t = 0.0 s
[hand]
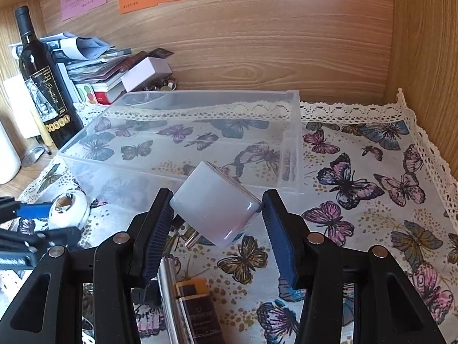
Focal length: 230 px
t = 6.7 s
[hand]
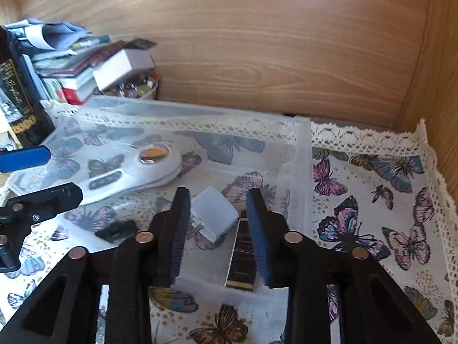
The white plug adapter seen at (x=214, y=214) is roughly 39 millimeters across.
